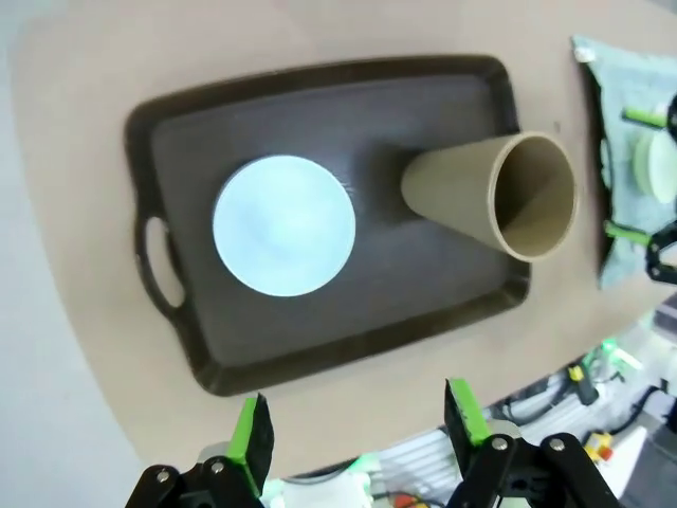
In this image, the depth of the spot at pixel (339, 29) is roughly 33 cm.
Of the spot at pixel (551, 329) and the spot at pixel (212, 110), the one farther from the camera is the spot at pixel (551, 329).
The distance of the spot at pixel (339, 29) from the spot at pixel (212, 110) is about 15 cm.
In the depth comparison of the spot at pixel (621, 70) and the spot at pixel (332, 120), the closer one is the spot at pixel (332, 120).
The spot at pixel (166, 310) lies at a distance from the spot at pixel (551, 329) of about 54 cm.
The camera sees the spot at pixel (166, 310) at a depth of 34 cm.
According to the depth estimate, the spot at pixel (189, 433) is 39 cm from the camera.
